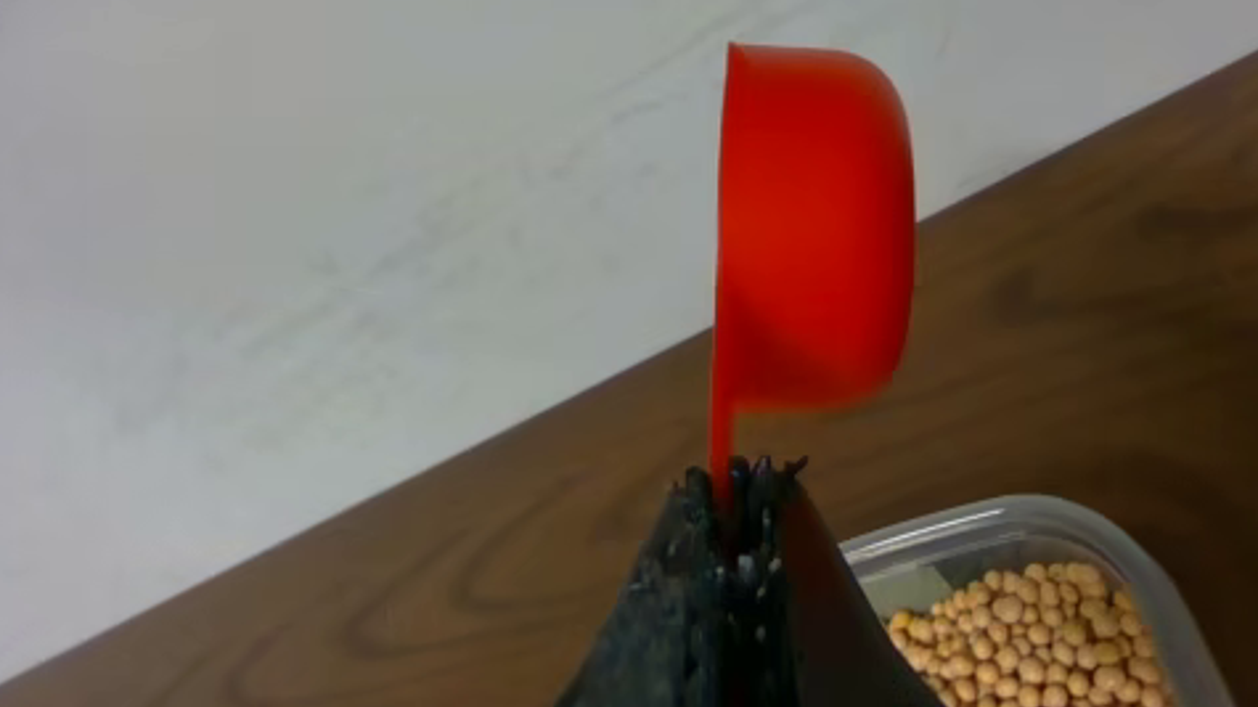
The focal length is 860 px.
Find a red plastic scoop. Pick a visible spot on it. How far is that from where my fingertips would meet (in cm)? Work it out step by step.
Where the fingertips would meet: at (712, 566), depth ≈ 9.5 cm
Red plastic scoop: at (814, 170), depth ≈ 9.7 cm
Forward = object depth − fingertip depth = 9.7 − 9.5 = 0.2 cm
Right of the fingertips ≈ 1.1 cm
Down from the fingertips ≈ -4.4 cm
Total distance = √(forward² + right² + down²) = √(0.2² + 1.1² + (-4.4)²) = 4.5 cm
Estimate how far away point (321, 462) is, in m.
0.580
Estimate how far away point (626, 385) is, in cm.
52.5
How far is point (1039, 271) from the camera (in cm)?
40.6
